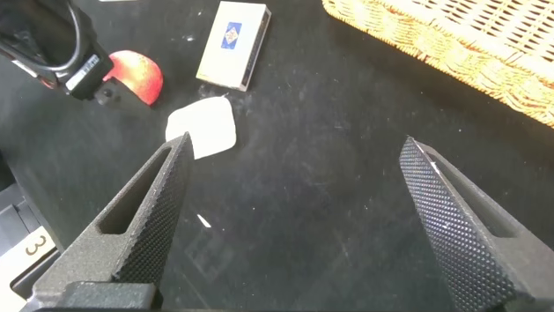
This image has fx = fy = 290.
Estimate the distance from the camera to pixel column 233, row 179. (Unit: cm) Round it. 32
Estimate the distance from the camera to pixel column 288, row 60. (Unit: cm) Round it. 32
Estimate the distance from the camera to pixel column 429, row 267. (Unit: cm) Round it. 24
Estimate the distance from the camera to pixel column 307, row 66. (Unit: cm) Round it. 31
Estimate the distance from the camera to pixel column 81, row 133. (Unit: cm) Round it. 43
Estimate the distance from the camera to pixel column 98, row 160. (Unit: cm) Round it. 41
Find the distance between pixel column 366, row 263 and the camera. (Unit: cm) Round it. 26
